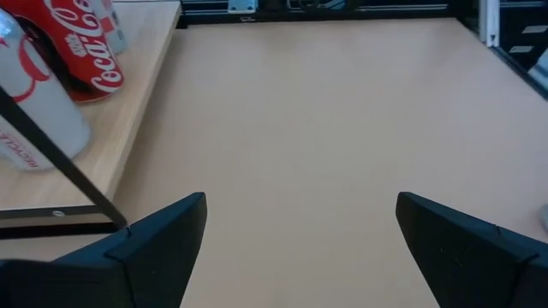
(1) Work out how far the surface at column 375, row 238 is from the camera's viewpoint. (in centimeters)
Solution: 24.5
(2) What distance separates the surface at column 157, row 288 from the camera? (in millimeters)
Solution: 72
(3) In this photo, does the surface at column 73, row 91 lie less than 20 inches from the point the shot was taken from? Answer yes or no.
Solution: Yes
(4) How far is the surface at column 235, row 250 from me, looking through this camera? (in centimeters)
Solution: 23.5
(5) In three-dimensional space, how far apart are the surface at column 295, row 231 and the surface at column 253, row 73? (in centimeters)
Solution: 25.9
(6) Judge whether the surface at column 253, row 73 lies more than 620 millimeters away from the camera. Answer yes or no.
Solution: No
